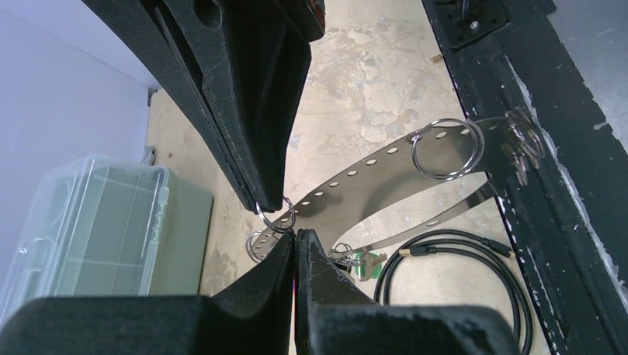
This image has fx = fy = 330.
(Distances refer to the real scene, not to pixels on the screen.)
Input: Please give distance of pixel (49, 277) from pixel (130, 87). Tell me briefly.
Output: It's about 64 centimetres.
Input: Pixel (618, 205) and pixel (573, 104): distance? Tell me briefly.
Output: Best guess: 11 centimetres.
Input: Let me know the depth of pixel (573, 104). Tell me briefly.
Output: Estimated at 32 centimetres.
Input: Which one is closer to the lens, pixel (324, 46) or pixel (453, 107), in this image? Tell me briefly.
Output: That would be pixel (453, 107).
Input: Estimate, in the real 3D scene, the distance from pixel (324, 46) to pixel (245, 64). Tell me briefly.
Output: 48 centimetres or so.
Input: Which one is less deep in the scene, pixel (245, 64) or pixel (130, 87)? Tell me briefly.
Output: Pixel (245, 64).
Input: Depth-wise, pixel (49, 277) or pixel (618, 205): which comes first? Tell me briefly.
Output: Closer: pixel (618, 205)
